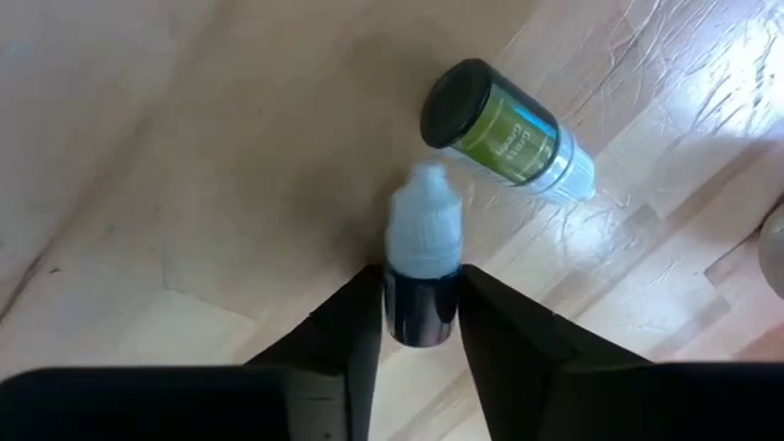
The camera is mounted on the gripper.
I'd like to know the width of the white cap at <425, 216>.
Answer: Roughly 0.016 m.
How far away does the white cap at <425, 216> sit from the point where this was shot?
Answer: It's 0.086 m away.
Please estimate the real-world length of the white cap at <425, 216>, taking its longest visible dimension.
Answer: I'd say 0.026 m.
